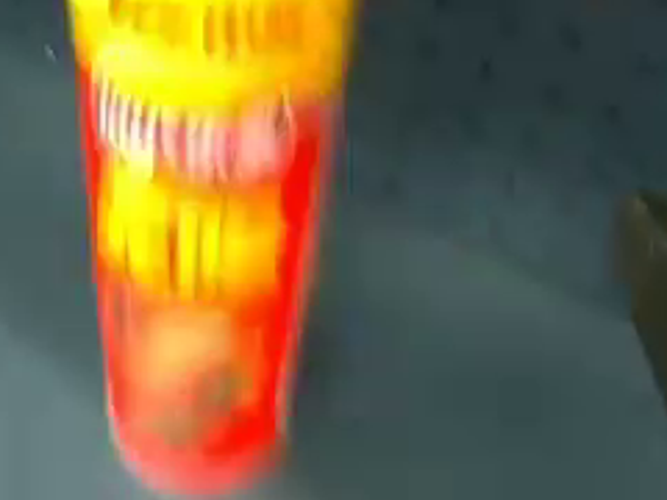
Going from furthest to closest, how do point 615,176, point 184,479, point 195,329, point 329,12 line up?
point 615,176 > point 184,479 > point 195,329 > point 329,12

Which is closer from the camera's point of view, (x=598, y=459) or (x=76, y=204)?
(x=598, y=459)

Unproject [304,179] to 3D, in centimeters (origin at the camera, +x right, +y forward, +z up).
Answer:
(-0.7, 22.3, 1.7)

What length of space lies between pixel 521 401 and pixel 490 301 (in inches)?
2.01

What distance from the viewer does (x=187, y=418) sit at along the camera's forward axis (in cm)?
28.2

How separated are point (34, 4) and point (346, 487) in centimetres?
30.8

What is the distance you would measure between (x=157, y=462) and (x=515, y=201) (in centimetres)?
19.2

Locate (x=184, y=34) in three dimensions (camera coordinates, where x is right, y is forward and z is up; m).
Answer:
(-0.029, 0.176, 0.042)

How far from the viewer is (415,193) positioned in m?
0.43

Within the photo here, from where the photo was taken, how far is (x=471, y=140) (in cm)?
40.2

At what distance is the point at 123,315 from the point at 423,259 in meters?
0.19

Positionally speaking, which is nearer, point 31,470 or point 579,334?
point 31,470

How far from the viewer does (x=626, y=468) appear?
35.9 centimetres

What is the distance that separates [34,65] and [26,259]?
0.485 feet

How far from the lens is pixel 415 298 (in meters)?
0.40

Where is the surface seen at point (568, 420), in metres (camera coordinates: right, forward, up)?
(0.088, 0.369, -0.066)

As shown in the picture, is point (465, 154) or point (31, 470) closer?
point (31, 470)

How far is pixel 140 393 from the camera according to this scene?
0.28 m

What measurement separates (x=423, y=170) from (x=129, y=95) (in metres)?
0.24

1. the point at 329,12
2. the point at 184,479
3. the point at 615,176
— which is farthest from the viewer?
the point at 615,176

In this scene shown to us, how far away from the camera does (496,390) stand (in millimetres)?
373

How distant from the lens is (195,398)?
0.901ft

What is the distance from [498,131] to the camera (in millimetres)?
395
